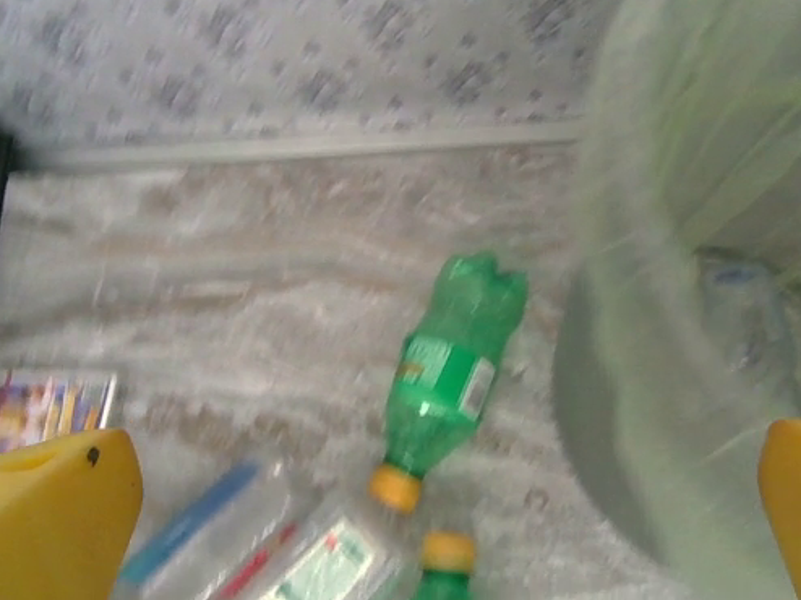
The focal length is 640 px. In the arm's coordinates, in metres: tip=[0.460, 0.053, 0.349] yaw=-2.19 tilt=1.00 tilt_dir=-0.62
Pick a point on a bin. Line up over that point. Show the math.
Bin: pixel (766, 234)
Going straight down, the gripper lands at: (454, 569)
Gap right in the picture: about 0.206 m
Gap up in the picture: about 0.185 m
Picture right, in the arm's axes = (cos(yaw), sin(yaw)) = (cos(-2.19), sin(-2.19)) = (-0.580, -0.814)
Picture up, in the arm's axes = (-sin(yaw), cos(yaw)) = (0.814, -0.580)
Move = gap right * picture right + gap up * picture up = 0.206 * (-0.580, -0.814) + 0.185 * (0.814, -0.580) = (0.031, -0.275) m
Target = tip + move = (0.460, 0.053) + (0.031, -0.275) = (0.491, -0.222) m
Length of the move = sqrt(0.031^2 + (-0.275)^2) = 0.277 m
Lined up before moving (within 0.02 m)? 0.277 >= 0.02, so no
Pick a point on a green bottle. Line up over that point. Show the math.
Green bottle: pixel (449, 370)
Going straight down, the gripper lands at: (454, 569)
Gap right in the picture: about 0.000 m
Gap up in the picture: about 0.101 m
Picture right, in the arm's axes = (cos(yaw), sin(yaw)) = (cos(-2.19), sin(-2.19)) = (-0.580, -0.814)
Picture up, in the arm's axes = (-sin(yaw), cos(yaw)) = (0.814, -0.580)
Move = gap right * picture right + gap up * picture up = 0.000 * (-0.580, -0.814) + 0.101 * (0.814, -0.580) = (0.082, -0.059) m
Target = tip + move = (0.460, 0.053) + (0.082, -0.059) = (0.542, -0.006) m
Length of the move = sqrt(0.082^2 + (-0.059)^2) = 0.101 m
Lined up before moving (within 0.02 m)? 0.101 >= 0.02, so no
